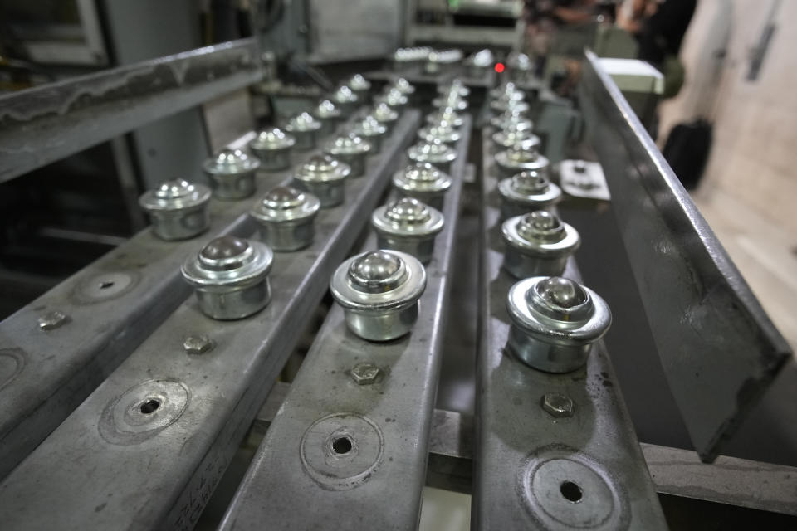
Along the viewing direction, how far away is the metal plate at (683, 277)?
About 20.4 in.

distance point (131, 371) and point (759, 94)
About 106.7 in.

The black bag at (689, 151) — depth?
About 107.1 in.

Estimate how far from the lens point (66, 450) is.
About 19.8 in.

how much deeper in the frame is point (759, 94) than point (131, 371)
About 69.5 in.

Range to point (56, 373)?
About 22.8 in.

